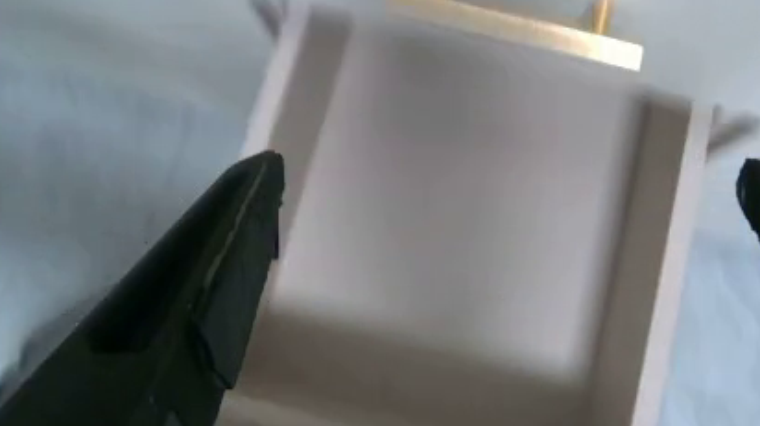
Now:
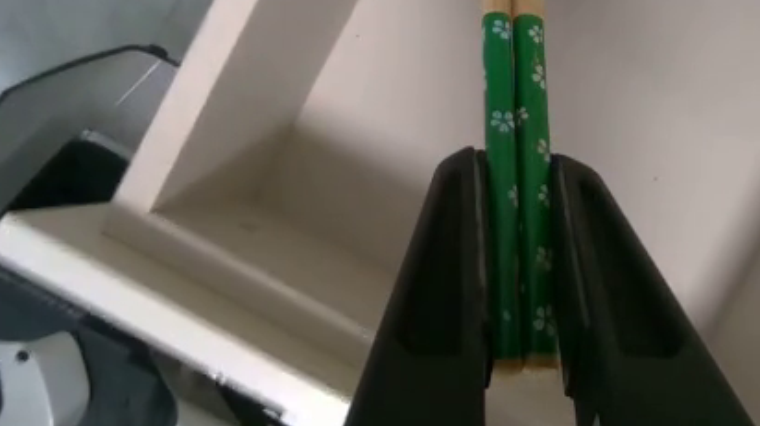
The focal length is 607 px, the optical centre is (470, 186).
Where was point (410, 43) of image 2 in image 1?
[339, 236]
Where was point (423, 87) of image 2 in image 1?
[354, 264]
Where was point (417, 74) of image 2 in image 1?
[348, 256]
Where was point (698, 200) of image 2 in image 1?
[561, 292]
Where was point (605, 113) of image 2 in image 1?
[482, 249]
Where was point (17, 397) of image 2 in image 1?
out of view
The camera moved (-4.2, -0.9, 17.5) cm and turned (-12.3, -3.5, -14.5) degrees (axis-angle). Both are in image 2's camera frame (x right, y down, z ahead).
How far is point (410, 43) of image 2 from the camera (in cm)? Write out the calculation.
In image 1: (339, 236)
Lens distortion: small
With the camera's turn undone = (339, 236) rotated by (12.3, 3.5, 14.5) degrees = (384, 77)
Disparity in y = 77 - 43 = 34 px
Pixels from centre = 77 - 186 = -109 px
Depth = (focal length * move down - pixels from centre * move ahead) / disparity = (607 * (-0.9) - (-109) * 17.5) / 34 = (-546.3 - (-1907.5)) / 34 = 1361.2 / 34 = 40.0 cm
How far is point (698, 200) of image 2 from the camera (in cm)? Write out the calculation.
In image 1: (561, 292)
Lens distortion: small
With the camera's turn undone = (561, 292) rotated by (12.3, 3.5, 14.5) degrees = (584, 186)
Disparity in x = 584 - 698 = -114 px
Pixels from centre = 584 - 470 = 114 px
Depth = (focal length * move right - pixels from centre * move ahead) / disparity = (607 * (-4.2) - 114 * 17.5) / (-114) = (-2549.4 - 1995) / (-114) = -4544.4 / (-114) = 39.9 cm
